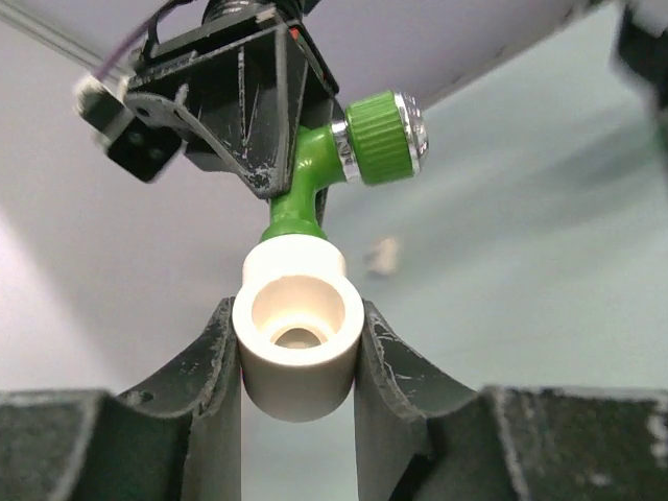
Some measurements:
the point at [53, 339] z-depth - 671 mm.
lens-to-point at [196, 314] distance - 853 mm.
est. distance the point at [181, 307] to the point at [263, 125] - 704 mm.
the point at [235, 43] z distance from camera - 206 mm.
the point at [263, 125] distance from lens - 200 mm.
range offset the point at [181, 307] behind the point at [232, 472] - 757 mm.
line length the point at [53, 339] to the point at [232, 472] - 731 mm.
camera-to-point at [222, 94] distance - 222 mm.
